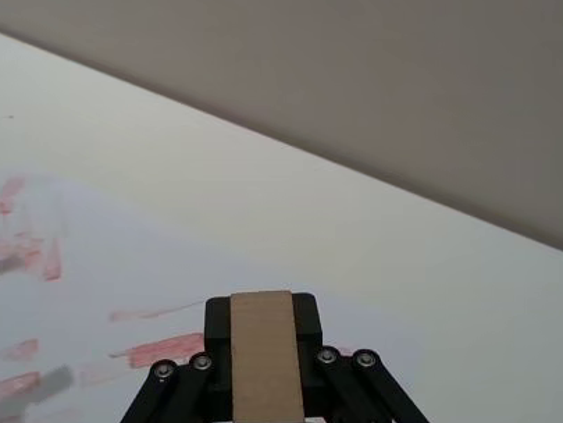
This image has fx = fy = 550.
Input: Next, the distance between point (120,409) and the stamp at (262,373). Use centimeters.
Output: approx. 14.5 cm
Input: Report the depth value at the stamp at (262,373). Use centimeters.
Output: approx. 14.5 cm
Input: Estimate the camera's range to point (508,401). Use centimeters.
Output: approx. 27.0 cm
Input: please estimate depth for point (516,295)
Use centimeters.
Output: approx. 30.9 cm
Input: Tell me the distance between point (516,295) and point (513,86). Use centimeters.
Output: approx. 11.3 cm
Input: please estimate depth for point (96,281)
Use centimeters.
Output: approx. 30.6 cm
